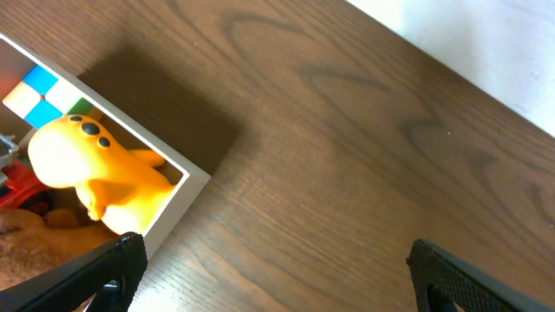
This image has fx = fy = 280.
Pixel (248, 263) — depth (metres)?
approximately 0.305 m
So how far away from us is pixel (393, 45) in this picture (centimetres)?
approximately 34.2 cm
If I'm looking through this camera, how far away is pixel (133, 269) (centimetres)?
approximately 9.1 cm
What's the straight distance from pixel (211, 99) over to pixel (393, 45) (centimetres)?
approximately 22.9 cm
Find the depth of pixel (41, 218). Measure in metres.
approximately 0.242 m
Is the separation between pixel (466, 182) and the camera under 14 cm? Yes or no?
no
